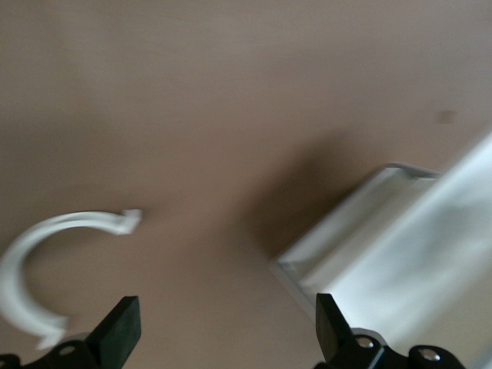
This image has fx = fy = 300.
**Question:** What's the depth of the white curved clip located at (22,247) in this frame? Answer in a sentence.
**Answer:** The white curved clip located at (22,247) sits about 34.1 centimeters away.

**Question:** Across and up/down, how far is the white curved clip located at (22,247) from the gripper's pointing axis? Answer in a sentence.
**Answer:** To center the white curved clip located at (22,247) on the tool axis, the gripper moves 25.1 centimeters left and 2.3 centimeters down.

